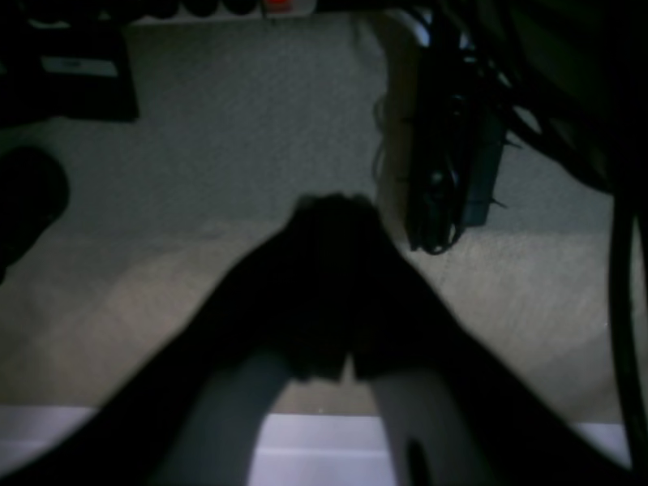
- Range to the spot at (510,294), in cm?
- Close to 78.0 centimeters.
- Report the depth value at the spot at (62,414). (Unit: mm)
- Close to 1063 millimeters.
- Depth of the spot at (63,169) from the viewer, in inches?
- I'd estimate 26.3 inches.
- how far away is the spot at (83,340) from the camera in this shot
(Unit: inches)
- It's about 35.4 inches away.
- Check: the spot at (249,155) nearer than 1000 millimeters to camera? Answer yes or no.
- yes
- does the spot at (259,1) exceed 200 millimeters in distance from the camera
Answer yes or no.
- yes
